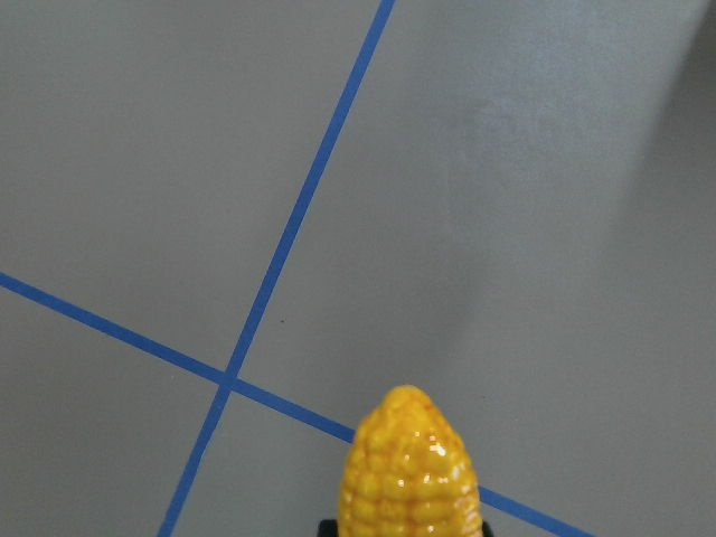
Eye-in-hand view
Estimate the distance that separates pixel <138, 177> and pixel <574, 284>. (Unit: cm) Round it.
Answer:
about 34 centimeters
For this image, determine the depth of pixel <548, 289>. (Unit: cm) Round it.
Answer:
about 37 centimeters
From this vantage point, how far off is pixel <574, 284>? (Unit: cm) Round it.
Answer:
about 36 centimeters
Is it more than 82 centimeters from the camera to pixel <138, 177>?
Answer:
no
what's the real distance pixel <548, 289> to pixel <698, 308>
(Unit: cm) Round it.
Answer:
about 10 centimeters
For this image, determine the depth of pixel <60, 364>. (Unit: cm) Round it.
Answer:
about 40 centimeters
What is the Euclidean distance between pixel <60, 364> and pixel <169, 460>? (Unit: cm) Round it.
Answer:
about 11 centimeters
